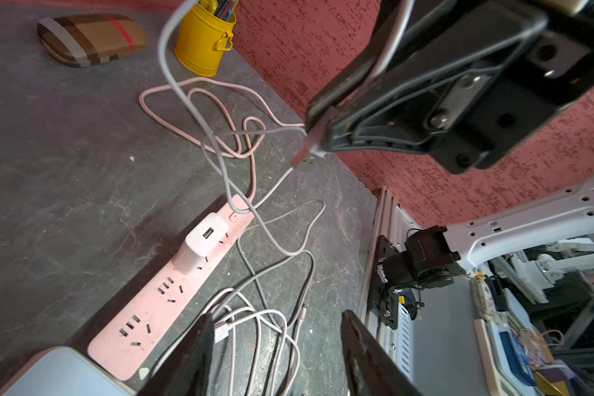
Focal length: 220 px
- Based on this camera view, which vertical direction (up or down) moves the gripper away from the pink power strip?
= up
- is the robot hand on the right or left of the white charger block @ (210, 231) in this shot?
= right
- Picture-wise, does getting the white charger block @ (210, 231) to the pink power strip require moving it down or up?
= down
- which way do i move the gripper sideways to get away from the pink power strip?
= right
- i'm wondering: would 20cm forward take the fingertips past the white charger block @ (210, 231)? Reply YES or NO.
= YES
